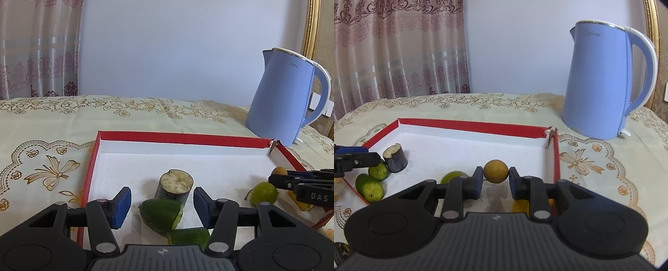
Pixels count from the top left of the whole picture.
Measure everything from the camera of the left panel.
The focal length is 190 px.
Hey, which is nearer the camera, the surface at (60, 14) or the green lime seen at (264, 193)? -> green lime seen at (264, 193)
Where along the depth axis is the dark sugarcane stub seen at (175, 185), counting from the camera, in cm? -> 18.8
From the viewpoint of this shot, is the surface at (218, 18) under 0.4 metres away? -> nope
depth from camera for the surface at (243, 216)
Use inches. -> 3.5
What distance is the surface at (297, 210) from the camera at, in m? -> 0.218
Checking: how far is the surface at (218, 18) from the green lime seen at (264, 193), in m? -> 0.939
